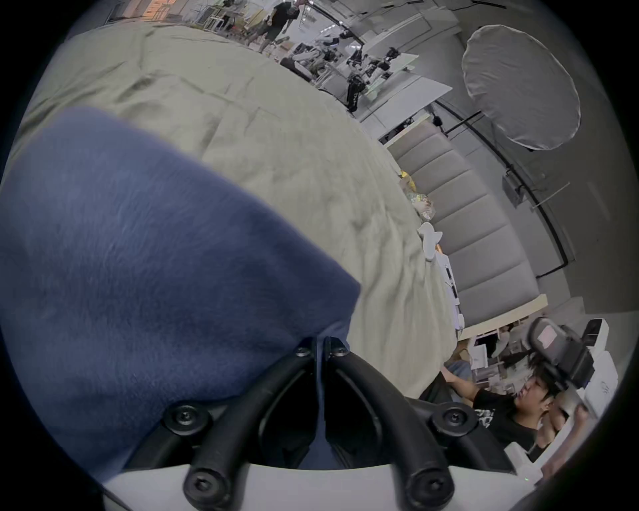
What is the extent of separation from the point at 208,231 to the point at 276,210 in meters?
0.072

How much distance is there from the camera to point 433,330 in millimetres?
303

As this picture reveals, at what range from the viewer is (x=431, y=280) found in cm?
42.9

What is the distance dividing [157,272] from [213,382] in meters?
0.059

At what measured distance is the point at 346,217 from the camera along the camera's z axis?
0.237 m

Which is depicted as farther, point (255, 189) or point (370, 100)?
point (370, 100)

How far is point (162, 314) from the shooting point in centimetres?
6.5

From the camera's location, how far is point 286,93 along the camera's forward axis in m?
0.326

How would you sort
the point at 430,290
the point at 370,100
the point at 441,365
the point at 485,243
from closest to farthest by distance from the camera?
1. the point at 441,365
2. the point at 430,290
3. the point at 485,243
4. the point at 370,100

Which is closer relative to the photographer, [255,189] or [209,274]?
[209,274]

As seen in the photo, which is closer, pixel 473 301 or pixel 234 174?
pixel 234 174

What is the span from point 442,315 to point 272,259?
44.7 cm

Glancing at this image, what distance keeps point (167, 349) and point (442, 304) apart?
53.6 centimetres

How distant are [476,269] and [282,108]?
32.50 inches

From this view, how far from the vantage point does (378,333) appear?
187 millimetres

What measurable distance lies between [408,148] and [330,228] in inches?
42.11

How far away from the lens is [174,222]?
77mm

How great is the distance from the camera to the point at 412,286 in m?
0.308

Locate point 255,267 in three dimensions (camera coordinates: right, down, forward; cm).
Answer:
(-3.7, 0.6, 10.5)

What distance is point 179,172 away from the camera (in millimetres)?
85

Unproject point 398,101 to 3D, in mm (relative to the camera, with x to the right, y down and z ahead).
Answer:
(1278, -2522, 2233)

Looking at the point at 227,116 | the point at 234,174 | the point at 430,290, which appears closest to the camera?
the point at 234,174

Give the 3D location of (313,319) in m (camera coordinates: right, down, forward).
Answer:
(-0.004, 0.042, 0.121)
